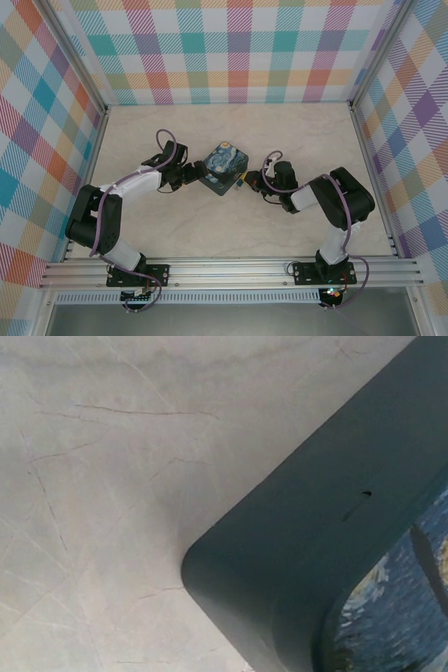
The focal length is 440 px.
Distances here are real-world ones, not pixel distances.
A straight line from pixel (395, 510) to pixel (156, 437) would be 3 in long.
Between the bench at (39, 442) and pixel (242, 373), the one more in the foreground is the bench at (39, 442).
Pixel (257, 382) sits 6 in from the camera.
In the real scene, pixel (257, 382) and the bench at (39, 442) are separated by 3 in, point to point.
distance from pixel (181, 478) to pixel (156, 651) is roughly 2 in
